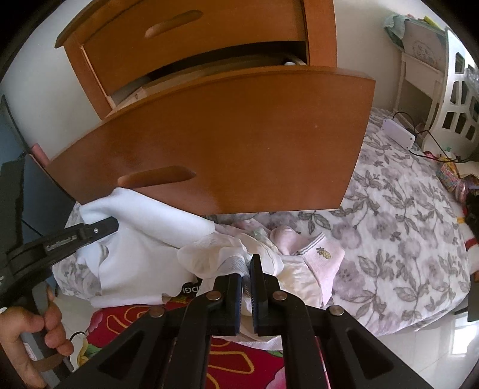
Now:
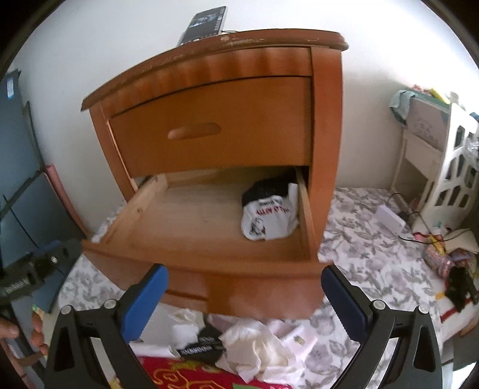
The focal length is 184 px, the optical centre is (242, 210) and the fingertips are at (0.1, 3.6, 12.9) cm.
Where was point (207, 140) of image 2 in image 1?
[188, 27]
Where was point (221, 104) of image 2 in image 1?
out of view
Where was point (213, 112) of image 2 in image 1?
[193, 1]
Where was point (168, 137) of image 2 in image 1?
[145, 36]
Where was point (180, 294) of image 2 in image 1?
[155, 179]
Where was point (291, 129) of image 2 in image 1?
[280, 6]
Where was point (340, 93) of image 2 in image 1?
out of view
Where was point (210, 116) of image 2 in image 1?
[190, 5]
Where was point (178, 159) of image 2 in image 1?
[157, 56]
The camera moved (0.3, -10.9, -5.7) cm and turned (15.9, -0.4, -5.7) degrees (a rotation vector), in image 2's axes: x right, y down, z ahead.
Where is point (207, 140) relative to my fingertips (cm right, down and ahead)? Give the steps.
Match in image 1: (188, 27)
Lens distortion: too large to triangulate
Estimated depth ≈ 28.9 cm
Right of the camera ≈ -5.9 cm
Down from the camera ≈ -11.8 cm
Offset = (right, down, depth) - fingertips = (-5.9, -11.8, 28.9) - (0.1, 3.6, 12.9) = (-6.0, -15.4, 16.0) cm
Between the fingers? no
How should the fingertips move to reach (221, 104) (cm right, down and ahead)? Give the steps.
Match in image 1: out of view, so can't triangulate
Estimated depth ≈ 24.6 cm
Right of the camera ≈ -3.3 cm
Down from the camera ≈ -16.2 cm
Offset = (right, down, depth) - fingertips = (-3.3, -16.2, 24.6) - (0.1, 3.6, 12.9) = (-3.4, -19.8, 11.7) cm
Between the fingers? no
